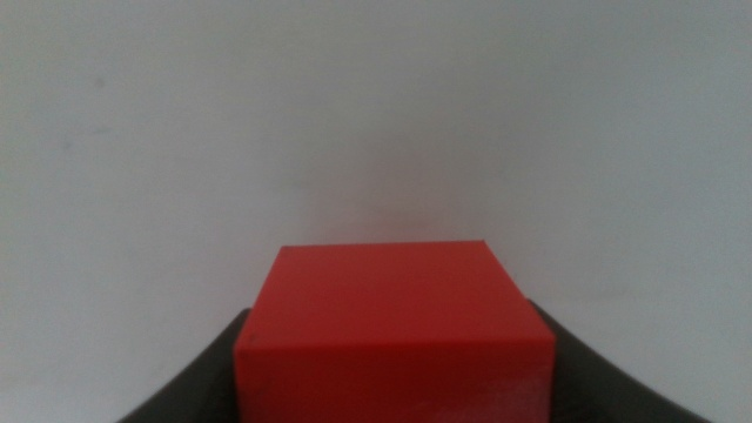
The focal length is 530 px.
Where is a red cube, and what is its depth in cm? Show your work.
Location: (395, 334)
Opposite edges: (241, 331), (550, 331)
Apparent size = 550 - 241 = 309 px
True size: about 5.5 cm
Distance from the camera = focal length * true size / apparent size = 530 * 5.5 / 309 = 9.4 cm
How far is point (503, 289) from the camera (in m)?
0.110
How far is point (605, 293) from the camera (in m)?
0.157
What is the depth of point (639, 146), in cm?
14.7
